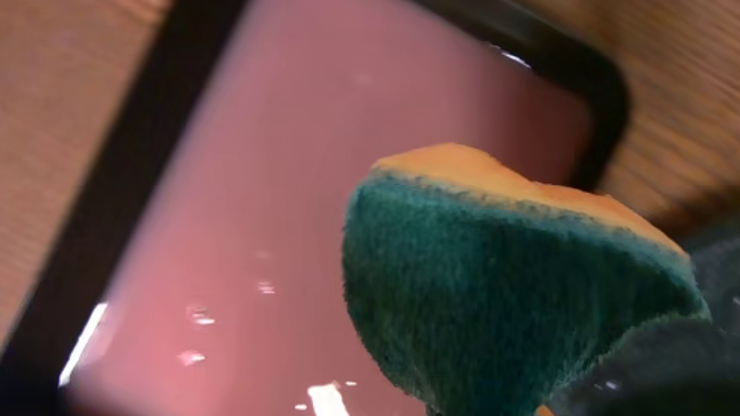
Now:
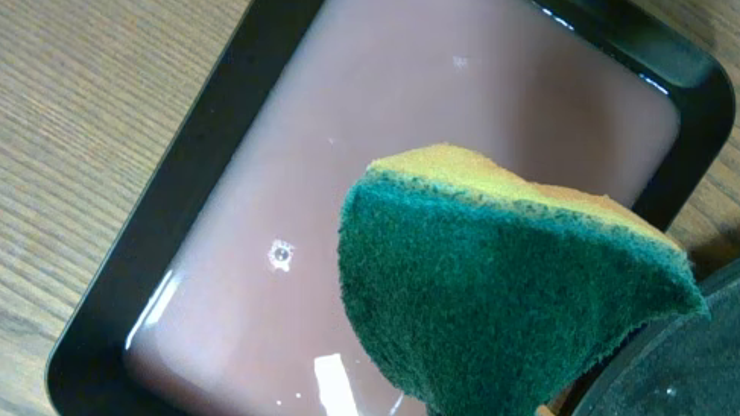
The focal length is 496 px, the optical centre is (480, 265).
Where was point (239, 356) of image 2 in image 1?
[178, 384]
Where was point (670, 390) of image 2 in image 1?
[611, 384]
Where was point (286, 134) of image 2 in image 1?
[208, 162]
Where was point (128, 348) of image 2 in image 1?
[63, 386]
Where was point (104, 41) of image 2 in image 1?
[20, 85]
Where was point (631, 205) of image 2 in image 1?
hidden
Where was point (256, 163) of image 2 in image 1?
[180, 192]
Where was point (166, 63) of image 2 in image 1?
[84, 102]
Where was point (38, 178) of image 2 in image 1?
out of view
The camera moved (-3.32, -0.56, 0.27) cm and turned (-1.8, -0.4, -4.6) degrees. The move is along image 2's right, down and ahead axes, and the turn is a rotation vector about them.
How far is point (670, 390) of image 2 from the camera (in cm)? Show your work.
Match in image 1: (611, 384)
Lens distortion: small
With the camera's turn undone = (611, 384) rotated by (1.8, 0.4, 4.6) degrees = (604, 378)
Disparity in x = 604 - 670 = -66 px
Pixels from centre = 604 - 480 = 124 px
Depth = (focal length * move right - pixels from centre * move ahead) / disparity = (496 * (-3.32) - 124 * 0.27) / (-66) = (-1646.72 - 33.48) / (-66) = -1680.2 / (-66) = 25.5 cm
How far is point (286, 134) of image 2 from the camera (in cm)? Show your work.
Match in image 1: (208, 162)
Lens distortion: small
With the camera's turn undone = (208, 162) rotated by (1.8, 0.4, 4.6) degrees = (220, 125)
Disparity in x = 220 - 286 = -66 px
Pixels from centre = 220 - 480 = -260 px
Depth = (focal length * move right - pixels from centre * move ahead) / disparity = (496 * (-3.32) - (-260) * 0.27) / (-66) = (-1646.72 - (-70.2)) / (-66) = -1576.52 / (-66) = 23.9 cm
